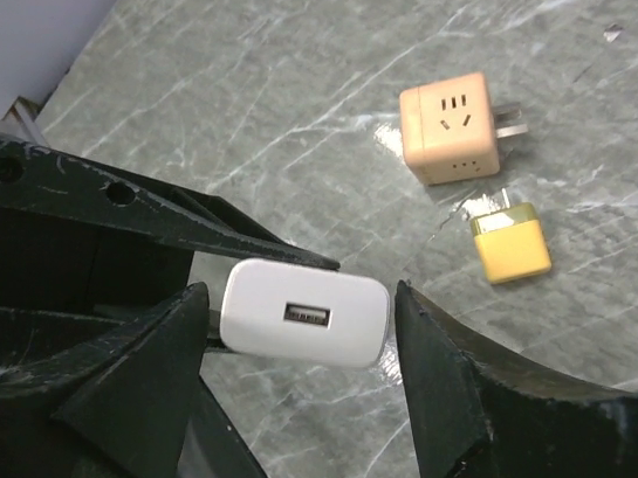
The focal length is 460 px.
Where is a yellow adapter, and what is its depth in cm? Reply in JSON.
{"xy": [513, 248], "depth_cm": 29.3}
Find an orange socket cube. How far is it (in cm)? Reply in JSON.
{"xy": [447, 131], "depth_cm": 29.5}
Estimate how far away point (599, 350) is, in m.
0.28
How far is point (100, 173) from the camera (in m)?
0.15
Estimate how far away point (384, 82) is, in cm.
38.7
